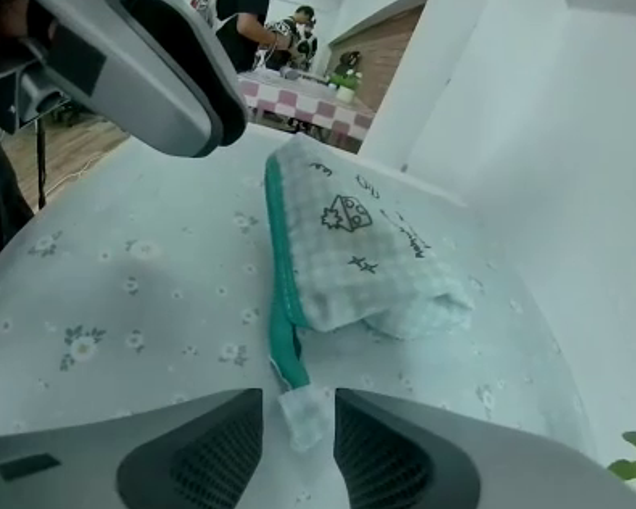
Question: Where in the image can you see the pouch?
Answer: column 369, row 247

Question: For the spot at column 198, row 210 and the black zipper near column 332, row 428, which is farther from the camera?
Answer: Not visible.

